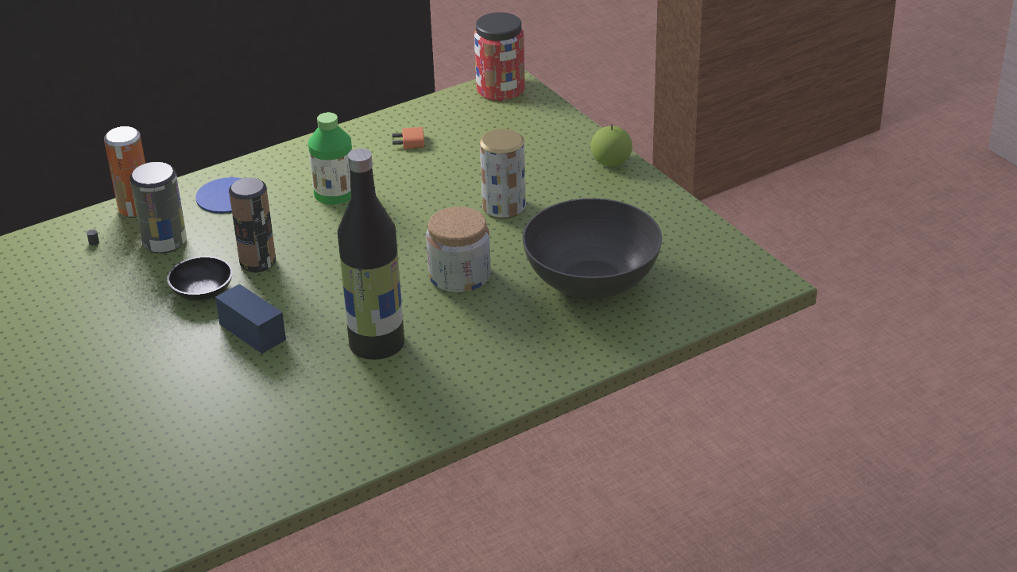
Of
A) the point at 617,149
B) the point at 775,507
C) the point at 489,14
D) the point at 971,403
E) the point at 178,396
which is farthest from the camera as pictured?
the point at 971,403

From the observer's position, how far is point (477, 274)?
93.14 inches

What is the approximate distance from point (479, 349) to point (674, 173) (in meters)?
1.876

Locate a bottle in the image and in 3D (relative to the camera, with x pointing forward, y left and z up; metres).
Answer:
[330, 160], at (2.523, 0.268, 0.188)

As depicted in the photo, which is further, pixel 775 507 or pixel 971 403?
pixel 971 403

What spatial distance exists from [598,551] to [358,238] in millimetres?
1173

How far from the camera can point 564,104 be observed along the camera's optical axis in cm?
279.4

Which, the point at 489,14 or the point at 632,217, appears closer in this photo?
the point at 632,217

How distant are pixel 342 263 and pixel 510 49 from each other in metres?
0.695

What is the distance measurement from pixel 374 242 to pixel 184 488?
0.390 m

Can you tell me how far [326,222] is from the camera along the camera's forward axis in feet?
8.303

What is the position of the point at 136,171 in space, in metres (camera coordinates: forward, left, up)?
(2.433, 0.539, 0.166)

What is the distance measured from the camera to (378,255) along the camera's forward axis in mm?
2167

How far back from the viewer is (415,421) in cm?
216.1

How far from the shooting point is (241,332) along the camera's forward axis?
2.298 metres

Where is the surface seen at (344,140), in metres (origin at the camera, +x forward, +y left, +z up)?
(2.526, 0.247, 0.219)

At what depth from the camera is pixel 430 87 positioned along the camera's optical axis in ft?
10.674

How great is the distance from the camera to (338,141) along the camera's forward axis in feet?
8.263
